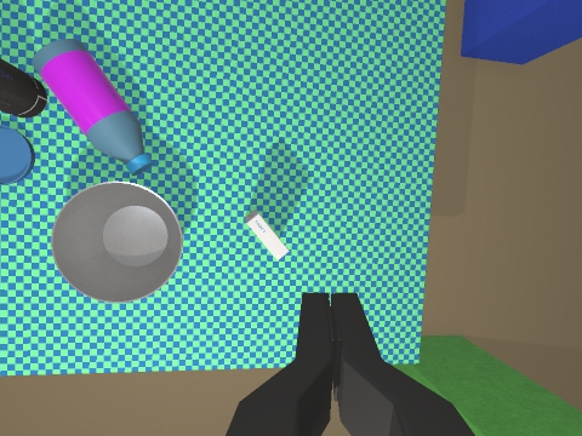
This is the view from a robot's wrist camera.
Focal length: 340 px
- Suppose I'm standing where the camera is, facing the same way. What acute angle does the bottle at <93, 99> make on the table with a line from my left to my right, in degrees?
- 56 deg
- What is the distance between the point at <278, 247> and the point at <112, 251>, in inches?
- 9.1 inches
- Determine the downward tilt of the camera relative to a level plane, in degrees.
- 81 deg
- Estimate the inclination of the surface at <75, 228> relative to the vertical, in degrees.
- 23 deg
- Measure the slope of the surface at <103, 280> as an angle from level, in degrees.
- 66 deg
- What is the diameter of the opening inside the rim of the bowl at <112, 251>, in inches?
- 5.4 inches
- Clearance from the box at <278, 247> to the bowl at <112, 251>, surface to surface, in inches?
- 3.0 inches
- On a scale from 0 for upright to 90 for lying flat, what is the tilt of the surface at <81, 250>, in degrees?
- 26 deg
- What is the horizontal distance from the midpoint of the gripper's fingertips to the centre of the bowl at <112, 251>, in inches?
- 6.5 inches
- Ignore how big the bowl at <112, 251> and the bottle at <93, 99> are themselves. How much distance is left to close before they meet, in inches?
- 0.7 inches
